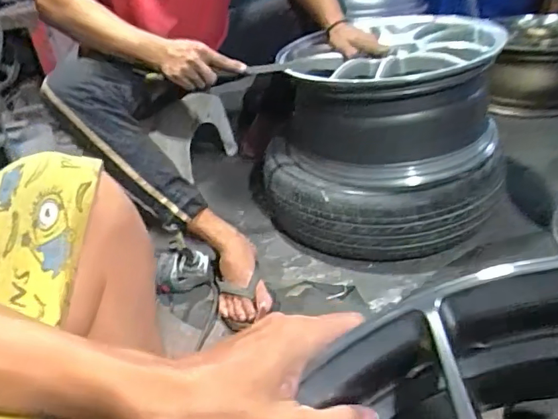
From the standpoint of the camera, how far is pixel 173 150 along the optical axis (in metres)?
1.270

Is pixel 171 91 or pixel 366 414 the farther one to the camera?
pixel 171 91

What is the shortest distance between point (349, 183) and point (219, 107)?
1.937ft

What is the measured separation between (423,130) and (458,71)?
123 mm

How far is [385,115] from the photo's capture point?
85.7 cm

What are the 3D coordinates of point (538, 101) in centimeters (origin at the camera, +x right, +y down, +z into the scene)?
(72.1, -30.1, 134.6)

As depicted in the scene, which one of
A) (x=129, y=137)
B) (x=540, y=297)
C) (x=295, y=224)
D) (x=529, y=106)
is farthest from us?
(x=529, y=106)

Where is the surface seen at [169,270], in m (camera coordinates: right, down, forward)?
(-0.204, 0.114, 0.908)

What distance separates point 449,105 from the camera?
0.840 m

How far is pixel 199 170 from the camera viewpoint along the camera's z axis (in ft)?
4.670

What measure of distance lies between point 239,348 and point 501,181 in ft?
2.615

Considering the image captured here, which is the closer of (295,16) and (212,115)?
(295,16)

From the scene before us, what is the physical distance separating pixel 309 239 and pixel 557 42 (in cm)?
102.3

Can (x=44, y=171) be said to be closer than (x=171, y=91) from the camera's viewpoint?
Yes

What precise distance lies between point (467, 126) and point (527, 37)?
2.600 feet

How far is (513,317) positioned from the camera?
27.8cm

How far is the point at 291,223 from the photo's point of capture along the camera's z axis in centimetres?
100.9

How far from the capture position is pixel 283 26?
1.199 metres

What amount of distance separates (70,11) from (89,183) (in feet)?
2.450

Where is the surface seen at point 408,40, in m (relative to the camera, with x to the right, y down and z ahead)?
(0.268, -0.349, 1.002)

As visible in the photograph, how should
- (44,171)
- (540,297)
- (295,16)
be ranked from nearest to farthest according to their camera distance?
(540,297)
(44,171)
(295,16)

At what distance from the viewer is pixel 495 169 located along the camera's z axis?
3.013ft

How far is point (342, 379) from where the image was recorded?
0.292 meters
